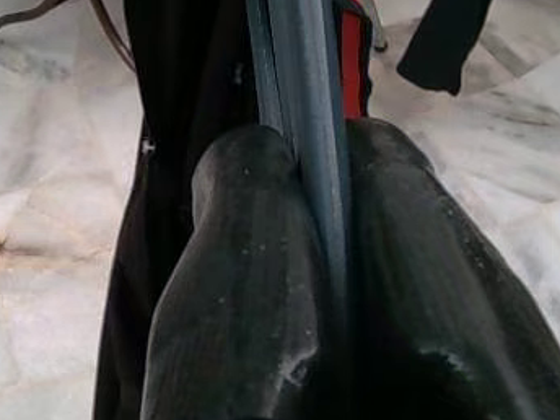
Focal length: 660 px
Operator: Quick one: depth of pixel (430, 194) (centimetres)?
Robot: 7.3cm or so.
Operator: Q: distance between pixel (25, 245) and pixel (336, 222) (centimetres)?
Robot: Approximately 117.8cm.
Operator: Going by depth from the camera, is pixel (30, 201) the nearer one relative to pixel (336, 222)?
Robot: No
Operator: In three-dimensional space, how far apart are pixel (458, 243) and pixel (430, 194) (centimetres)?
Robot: approx 0.8cm
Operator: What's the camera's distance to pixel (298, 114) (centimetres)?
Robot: Looks like 7.7cm.
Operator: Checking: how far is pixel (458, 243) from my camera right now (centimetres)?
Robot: Looks like 6.7cm.
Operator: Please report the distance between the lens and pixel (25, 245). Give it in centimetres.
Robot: I'd say 115.0cm.
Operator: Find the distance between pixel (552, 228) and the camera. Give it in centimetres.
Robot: I'd estimate 119.6cm.
